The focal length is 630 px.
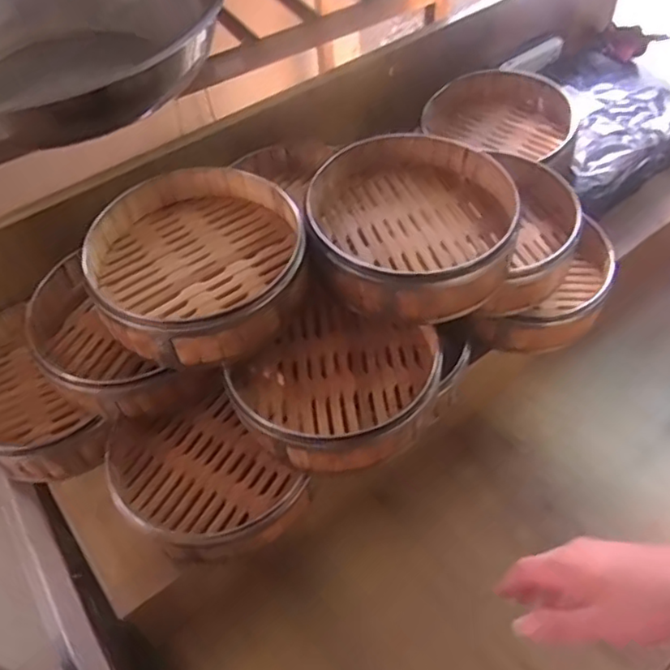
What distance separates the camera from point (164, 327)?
548mm

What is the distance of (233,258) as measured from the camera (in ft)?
2.12

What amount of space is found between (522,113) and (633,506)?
1.944 ft

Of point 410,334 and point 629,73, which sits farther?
point 629,73

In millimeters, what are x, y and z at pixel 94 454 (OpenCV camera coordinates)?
(-260, 129, 679)

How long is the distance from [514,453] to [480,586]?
207mm

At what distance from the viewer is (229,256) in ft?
2.12

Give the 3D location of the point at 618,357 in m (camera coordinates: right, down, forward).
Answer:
(0.454, 0.036, 1.008)

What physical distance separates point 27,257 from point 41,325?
4.80 inches

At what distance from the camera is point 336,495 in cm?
79.7

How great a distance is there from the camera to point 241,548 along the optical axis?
593 mm

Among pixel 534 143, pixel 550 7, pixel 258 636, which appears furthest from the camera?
pixel 550 7

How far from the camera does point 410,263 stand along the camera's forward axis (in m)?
0.63

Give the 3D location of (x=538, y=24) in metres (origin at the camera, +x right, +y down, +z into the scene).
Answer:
(0.396, -0.605, 1.227)

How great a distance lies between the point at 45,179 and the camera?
1230 millimetres

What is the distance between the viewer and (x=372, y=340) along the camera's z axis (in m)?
0.66

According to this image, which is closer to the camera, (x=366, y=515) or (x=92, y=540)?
(x=92, y=540)

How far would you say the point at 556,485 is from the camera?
901 millimetres

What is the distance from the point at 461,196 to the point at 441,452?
37.8 cm

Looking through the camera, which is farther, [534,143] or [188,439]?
[534,143]

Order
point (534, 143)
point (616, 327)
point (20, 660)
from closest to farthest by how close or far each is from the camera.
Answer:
1. point (20, 660)
2. point (534, 143)
3. point (616, 327)

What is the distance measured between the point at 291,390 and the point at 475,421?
402mm

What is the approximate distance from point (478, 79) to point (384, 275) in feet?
1.79
